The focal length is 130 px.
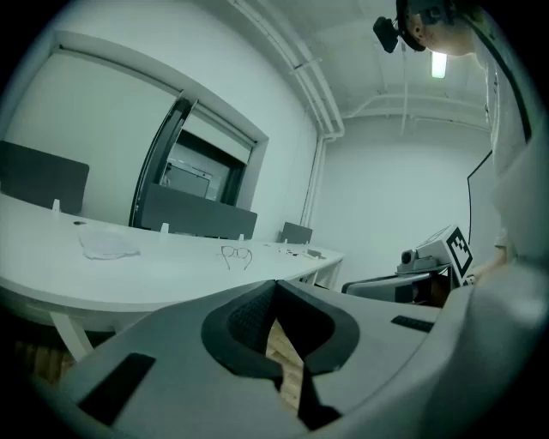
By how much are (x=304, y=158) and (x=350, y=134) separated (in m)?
1.231

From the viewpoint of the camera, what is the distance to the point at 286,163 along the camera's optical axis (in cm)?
154.4

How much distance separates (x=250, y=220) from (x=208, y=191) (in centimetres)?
74.3

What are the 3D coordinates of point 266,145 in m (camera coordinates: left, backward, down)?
(0.097, -1.247, -0.764)

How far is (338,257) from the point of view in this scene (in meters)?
1.417

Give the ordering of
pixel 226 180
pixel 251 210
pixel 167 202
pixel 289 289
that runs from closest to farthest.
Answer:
pixel 289 289
pixel 167 202
pixel 251 210
pixel 226 180

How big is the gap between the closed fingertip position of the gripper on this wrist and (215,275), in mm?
394

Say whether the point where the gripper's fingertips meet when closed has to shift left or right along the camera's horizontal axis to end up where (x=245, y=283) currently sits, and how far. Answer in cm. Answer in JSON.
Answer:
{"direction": "left", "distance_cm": 11.1}

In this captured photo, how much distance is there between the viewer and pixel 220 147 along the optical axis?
3.521 ft

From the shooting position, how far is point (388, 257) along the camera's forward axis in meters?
1.478

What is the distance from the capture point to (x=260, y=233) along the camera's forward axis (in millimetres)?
1375

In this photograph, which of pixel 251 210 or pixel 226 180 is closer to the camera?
pixel 251 210

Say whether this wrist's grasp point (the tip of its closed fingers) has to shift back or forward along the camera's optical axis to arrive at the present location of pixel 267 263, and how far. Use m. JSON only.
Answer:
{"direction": "forward", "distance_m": 0.565}

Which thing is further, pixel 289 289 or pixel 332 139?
pixel 332 139

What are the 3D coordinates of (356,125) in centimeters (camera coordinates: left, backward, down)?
(-159.4, -199.0, -183.6)

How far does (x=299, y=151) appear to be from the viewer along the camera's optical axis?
1769 mm

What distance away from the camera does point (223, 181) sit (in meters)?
1.553

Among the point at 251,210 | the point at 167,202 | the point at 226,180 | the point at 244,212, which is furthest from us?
the point at 226,180

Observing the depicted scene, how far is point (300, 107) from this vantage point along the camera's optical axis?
65.29 inches

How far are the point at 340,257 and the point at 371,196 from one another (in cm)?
110.8

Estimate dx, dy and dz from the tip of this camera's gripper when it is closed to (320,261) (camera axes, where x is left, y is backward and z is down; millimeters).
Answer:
(-355, -883, 302)

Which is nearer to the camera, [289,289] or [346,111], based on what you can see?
[289,289]

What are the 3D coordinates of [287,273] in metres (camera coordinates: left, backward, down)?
(-0.058, -0.593, 0.268)

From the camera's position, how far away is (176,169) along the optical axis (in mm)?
1120

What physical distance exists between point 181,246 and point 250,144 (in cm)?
123.6

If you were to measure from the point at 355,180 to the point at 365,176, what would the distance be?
0.187m

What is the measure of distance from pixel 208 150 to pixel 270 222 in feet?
3.678
